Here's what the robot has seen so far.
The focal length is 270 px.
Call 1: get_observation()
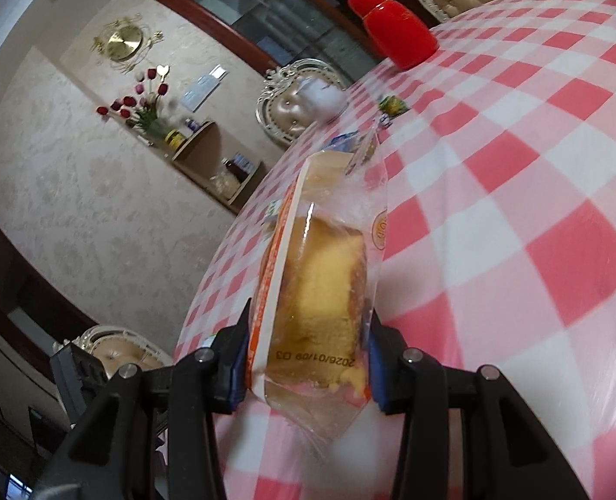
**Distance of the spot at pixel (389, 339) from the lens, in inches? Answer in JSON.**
{"result_in": 4}

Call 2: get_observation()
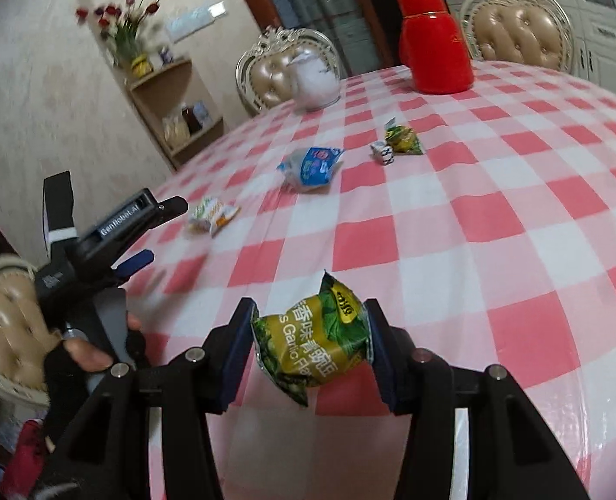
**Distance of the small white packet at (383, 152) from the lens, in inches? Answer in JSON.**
{"result_in": 11}

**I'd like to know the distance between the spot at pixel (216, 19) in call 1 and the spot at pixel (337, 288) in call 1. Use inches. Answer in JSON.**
{"result_in": 69}

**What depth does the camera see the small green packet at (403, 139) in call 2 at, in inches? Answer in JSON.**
{"result_in": 11}

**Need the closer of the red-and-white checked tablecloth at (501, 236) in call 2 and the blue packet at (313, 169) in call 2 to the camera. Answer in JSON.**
{"result": "red-and-white checked tablecloth"}

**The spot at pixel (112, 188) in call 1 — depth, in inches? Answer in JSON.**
{"result_in": 37}

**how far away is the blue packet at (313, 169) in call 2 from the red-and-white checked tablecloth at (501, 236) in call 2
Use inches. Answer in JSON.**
{"result_in": 8}

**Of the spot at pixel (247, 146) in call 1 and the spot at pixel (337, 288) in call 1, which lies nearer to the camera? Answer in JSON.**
{"result": "spot at pixel (337, 288) in call 1"}

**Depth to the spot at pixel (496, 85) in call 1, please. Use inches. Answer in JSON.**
{"result_in": 8}

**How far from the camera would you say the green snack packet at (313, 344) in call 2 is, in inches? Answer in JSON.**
{"result_in": 4}

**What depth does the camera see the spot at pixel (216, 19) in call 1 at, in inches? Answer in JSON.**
{"result_in": 42}

